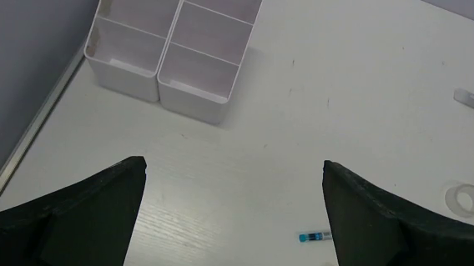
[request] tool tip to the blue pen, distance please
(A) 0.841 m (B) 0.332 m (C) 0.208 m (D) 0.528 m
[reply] B
